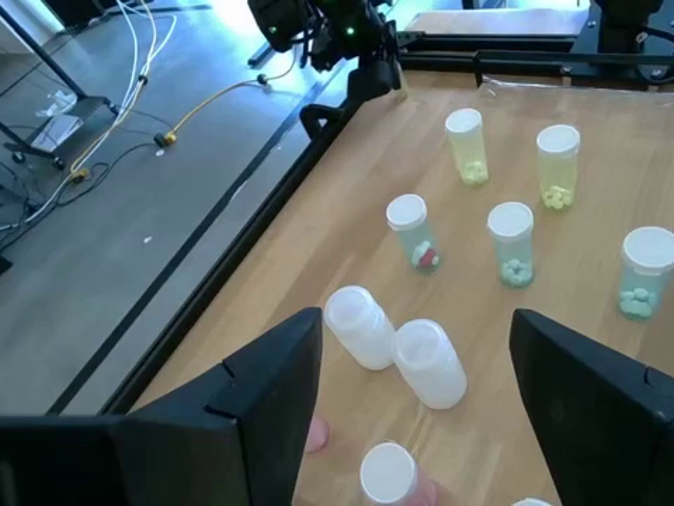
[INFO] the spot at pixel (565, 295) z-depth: 28.5 centimetres
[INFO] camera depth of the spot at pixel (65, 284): 227.9 centimetres
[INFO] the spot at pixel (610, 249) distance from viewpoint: 29.0 centimetres
